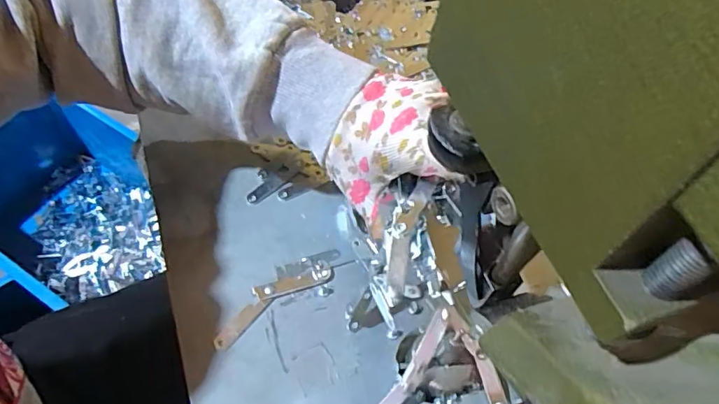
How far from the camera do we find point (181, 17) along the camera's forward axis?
30.5 centimetres

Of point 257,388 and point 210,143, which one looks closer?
point 257,388

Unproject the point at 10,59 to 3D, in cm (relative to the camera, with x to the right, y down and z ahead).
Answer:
(-18.4, -7.5, 27.6)

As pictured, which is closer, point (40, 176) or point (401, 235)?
point (401, 235)

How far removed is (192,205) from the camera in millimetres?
383

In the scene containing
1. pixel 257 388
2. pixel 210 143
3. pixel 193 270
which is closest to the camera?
pixel 257 388

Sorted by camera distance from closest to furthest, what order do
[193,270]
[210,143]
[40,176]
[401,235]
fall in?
[401,235] → [193,270] → [210,143] → [40,176]

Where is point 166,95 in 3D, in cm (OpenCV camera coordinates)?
(-11.8, -6.5, 32.1)

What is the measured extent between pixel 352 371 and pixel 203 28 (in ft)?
0.745

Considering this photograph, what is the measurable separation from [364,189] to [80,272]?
2.602 feet

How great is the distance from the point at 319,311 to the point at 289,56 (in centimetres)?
16.6

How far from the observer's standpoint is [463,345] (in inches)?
12.86

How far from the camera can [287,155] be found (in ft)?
1.363

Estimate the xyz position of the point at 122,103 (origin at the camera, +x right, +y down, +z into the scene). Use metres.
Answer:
(-0.156, -0.065, 0.345)

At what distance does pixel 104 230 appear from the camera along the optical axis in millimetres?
976

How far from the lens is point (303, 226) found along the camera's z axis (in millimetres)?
383

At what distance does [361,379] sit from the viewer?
1.082ft

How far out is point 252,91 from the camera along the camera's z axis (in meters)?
0.310

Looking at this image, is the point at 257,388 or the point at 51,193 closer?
the point at 257,388

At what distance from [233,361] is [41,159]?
0.949 m

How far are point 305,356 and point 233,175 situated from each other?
0.150 m

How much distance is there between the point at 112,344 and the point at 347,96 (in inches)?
13.61

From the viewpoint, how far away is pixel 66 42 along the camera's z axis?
0.979 ft
